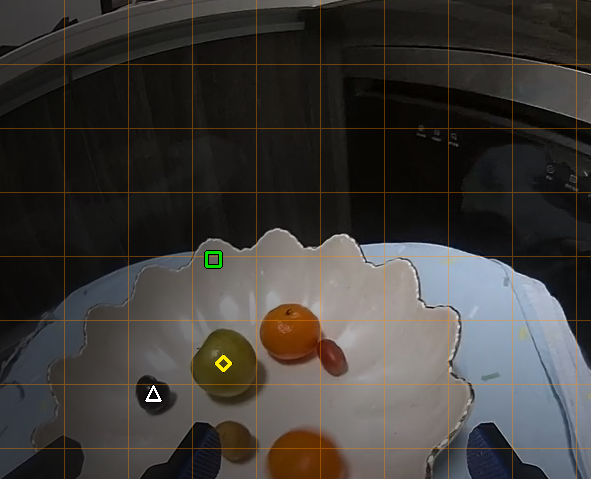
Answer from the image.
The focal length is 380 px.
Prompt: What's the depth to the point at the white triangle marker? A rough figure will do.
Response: 248 millimetres.

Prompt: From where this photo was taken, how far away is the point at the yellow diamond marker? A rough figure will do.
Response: 239 millimetres.

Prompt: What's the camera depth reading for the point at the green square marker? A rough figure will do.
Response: 336 millimetres.

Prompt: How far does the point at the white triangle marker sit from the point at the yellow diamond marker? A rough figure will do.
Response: 64 millimetres.

